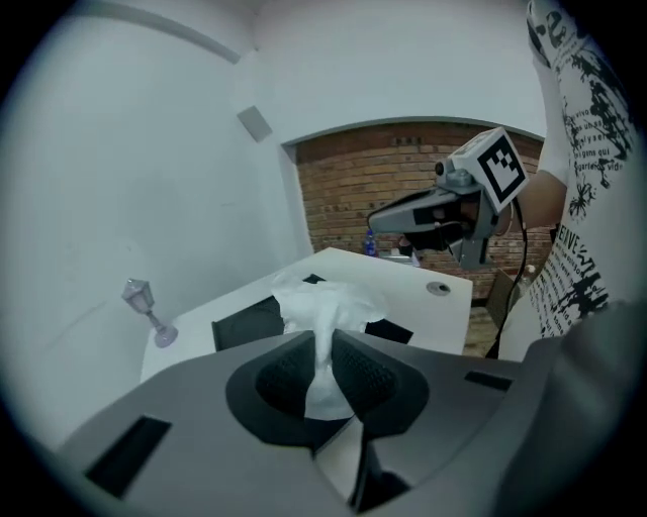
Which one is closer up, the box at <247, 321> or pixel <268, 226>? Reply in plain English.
The box at <247, 321>.
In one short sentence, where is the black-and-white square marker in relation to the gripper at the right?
The marker is on the white cube attached to the top of that gripper.
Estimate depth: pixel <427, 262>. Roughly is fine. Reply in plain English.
Depth: 117 centimeters.
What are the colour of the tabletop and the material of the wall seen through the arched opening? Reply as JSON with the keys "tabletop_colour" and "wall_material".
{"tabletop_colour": "white", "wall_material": "brick"}
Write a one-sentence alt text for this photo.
A fisheye view from a gripper holding a white cloth over a table, with a second hand-held gripper bearing a black-and-white marker nearby.
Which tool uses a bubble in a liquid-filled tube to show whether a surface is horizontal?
A spirit level
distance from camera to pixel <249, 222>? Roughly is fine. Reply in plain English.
96 centimeters from the camera.
